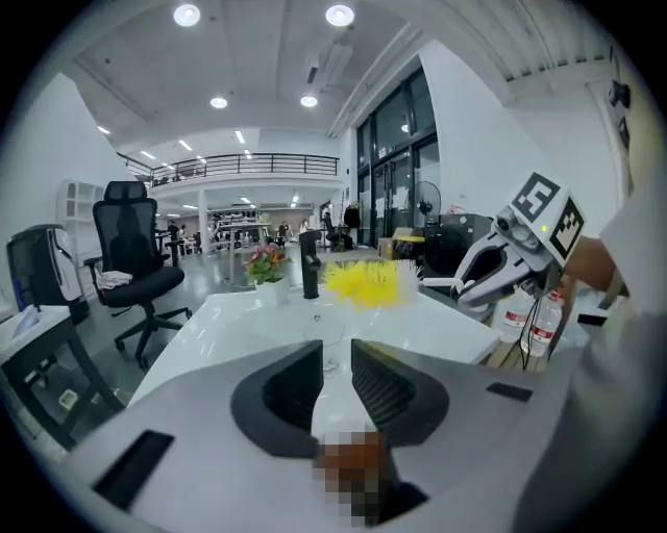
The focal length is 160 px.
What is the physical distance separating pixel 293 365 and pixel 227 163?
631.2 cm

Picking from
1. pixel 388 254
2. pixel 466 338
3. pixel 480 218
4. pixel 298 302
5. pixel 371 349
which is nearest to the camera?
pixel 371 349

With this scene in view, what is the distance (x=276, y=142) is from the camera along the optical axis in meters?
4.464

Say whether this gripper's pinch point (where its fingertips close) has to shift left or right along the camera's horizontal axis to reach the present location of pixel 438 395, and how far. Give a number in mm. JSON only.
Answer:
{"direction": "right", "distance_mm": 30}

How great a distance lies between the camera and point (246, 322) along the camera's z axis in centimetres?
31.2

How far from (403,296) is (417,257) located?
2.060 metres

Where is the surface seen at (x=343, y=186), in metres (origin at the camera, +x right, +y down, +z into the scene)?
(0.249, -2.883, 5.477)

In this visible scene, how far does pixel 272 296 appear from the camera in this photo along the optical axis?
35.6 centimetres

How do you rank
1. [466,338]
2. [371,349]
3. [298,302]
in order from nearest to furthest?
[371,349] < [466,338] < [298,302]

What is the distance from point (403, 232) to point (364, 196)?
8.558 ft

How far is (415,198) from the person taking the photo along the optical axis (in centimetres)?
288.0

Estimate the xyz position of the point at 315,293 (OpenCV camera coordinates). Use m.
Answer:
(-0.058, 0.078, 0.421)

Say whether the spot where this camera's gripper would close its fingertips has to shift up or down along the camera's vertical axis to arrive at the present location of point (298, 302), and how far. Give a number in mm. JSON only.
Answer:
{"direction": "down", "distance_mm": 47}

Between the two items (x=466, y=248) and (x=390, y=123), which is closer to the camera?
(x=466, y=248)

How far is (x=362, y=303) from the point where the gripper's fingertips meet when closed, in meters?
0.073

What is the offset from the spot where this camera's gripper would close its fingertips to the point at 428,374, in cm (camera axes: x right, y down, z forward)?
(3.3, -0.4, -5.4)

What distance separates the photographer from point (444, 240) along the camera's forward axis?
4.811ft

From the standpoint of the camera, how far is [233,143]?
3.872m

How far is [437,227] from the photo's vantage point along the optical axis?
153.8cm

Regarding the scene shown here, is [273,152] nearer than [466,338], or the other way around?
[466,338]

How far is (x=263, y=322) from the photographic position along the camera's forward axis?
0.324 meters

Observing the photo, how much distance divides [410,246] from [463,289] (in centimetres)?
206.4

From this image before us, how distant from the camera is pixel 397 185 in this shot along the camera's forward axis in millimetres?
3395

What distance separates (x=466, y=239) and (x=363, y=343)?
166.9cm

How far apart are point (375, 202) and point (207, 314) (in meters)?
4.694

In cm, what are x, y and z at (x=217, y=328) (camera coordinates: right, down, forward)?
(-25.1, 13.5, 27.2)

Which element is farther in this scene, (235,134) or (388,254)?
(235,134)
